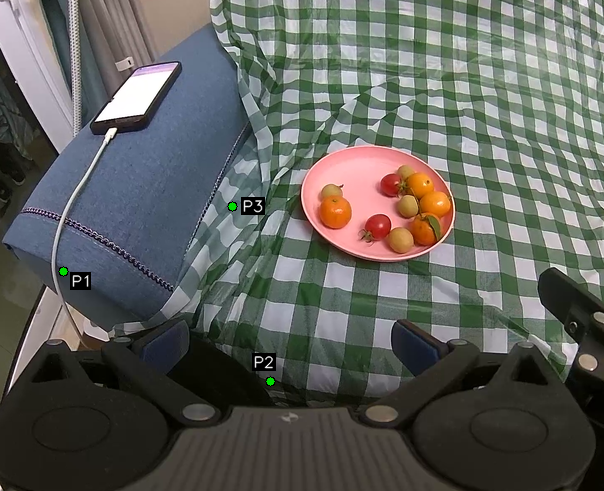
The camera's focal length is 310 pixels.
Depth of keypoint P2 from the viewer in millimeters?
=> roughly 297 mm
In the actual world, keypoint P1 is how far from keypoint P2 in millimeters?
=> roughly 224 mm
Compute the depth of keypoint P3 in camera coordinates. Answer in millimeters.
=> roughly 401 mm
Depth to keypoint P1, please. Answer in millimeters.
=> roughly 204 mm
